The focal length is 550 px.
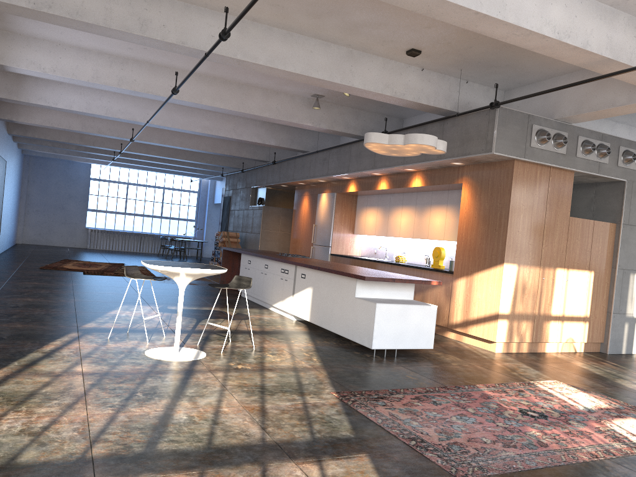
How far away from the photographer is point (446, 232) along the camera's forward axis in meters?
9.73

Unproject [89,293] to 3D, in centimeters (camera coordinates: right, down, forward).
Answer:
(-445, 76, 974)

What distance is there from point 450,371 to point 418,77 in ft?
14.0

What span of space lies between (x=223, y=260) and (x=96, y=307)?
14.4 feet

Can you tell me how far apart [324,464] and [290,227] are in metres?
12.9

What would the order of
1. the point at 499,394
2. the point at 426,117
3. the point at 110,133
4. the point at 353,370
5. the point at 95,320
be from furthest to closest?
1. the point at 110,133
2. the point at 426,117
3. the point at 95,320
4. the point at 353,370
5. the point at 499,394

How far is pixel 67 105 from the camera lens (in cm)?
1111

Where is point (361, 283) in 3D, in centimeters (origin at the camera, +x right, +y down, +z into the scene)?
(26, 42, 705)

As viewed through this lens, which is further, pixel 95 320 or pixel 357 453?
pixel 95 320

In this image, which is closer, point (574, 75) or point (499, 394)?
point (499, 394)

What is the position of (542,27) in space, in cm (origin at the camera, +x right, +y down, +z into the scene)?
(188, -209, 515)

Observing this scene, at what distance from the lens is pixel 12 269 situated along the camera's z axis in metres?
12.4

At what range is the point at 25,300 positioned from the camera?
8.27 metres

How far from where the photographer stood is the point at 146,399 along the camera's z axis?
4.22 metres

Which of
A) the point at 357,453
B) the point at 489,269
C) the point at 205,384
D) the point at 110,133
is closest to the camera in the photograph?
the point at 357,453

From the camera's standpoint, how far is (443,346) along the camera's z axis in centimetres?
780

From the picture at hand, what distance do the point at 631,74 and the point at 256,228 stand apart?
11519 millimetres

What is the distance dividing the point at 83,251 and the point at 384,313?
1800cm

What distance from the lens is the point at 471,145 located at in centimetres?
771

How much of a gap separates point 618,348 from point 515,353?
2.09 metres

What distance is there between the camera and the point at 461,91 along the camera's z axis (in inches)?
328

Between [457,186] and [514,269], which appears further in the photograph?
[457,186]

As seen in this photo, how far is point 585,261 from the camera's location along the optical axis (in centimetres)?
837
